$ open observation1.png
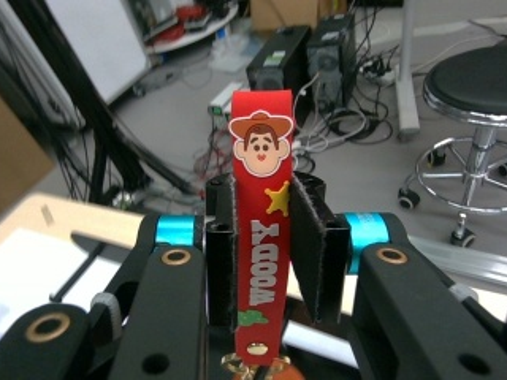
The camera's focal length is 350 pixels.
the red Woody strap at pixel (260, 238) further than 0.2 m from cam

No

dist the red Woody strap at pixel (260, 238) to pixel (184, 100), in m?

Best guess: 2.14 m.

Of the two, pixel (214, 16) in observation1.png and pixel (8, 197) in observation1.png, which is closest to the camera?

Pixel (8, 197) in observation1.png, I think.

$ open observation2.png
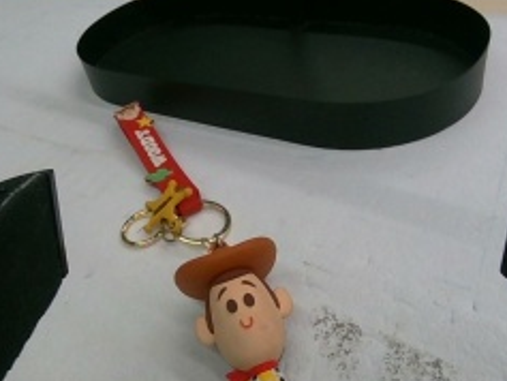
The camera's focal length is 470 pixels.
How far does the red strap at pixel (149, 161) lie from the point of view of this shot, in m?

I'd say 0.26 m.

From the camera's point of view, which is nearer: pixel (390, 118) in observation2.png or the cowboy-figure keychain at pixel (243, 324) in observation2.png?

The cowboy-figure keychain at pixel (243, 324) in observation2.png sits closer.

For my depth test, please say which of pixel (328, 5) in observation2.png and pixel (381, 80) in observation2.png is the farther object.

I'd go with pixel (328, 5) in observation2.png.

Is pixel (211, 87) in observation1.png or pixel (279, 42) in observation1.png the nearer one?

Pixel (279, 42) in observation1.png is the nearer one.

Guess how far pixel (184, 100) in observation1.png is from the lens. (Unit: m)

2.12 m or so.

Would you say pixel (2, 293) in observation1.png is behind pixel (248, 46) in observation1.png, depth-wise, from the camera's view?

No

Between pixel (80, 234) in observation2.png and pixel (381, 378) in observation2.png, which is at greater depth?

Farther: pixel (80, 234) in observation2.png

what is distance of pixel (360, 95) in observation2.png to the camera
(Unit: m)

Its depth is about 0.29 m.

